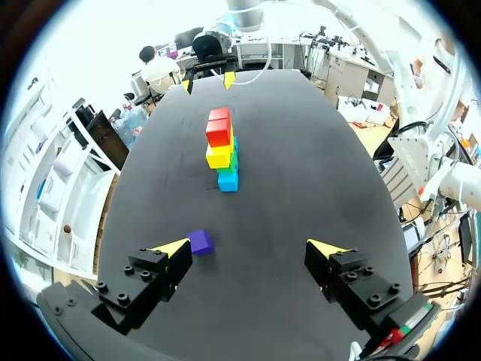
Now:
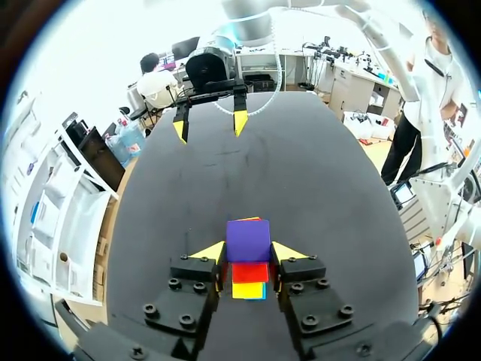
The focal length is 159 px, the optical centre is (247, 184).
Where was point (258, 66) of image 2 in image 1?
[257, 54]
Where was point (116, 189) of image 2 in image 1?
[120, 168]
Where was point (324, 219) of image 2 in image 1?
[289, 142]
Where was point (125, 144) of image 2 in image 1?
[130, 126]
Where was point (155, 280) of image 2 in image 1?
[152, 190]
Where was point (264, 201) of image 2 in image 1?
[243, 131]
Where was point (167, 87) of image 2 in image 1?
[170, 74]
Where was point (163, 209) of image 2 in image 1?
[167, 143]
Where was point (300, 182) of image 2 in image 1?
[272, 121]
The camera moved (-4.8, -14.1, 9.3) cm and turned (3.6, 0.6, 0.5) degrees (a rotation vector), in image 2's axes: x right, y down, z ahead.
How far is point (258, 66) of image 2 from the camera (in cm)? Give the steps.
Match in image 1: (257, 54)
Lens distortion: too large to triangulate
Depth by eye ≈ 214.2 cm
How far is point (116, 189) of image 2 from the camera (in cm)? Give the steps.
Match in image 1: (120, 168)
Lens distortion: too large to triangulate
Depth by eye ≈ 132.1 cm
